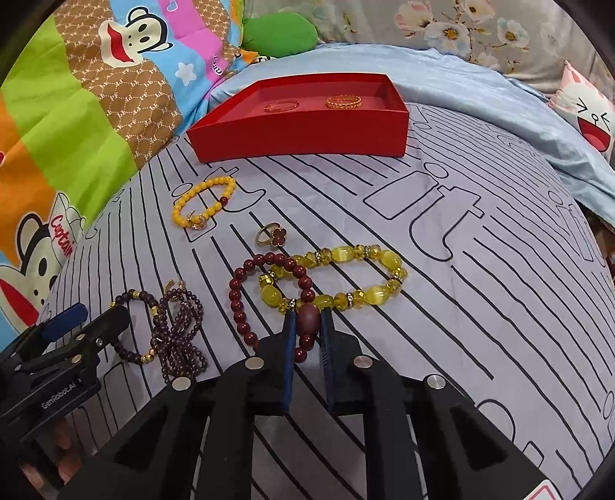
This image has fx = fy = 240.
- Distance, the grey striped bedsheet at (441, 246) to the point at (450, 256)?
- 1.0 cm
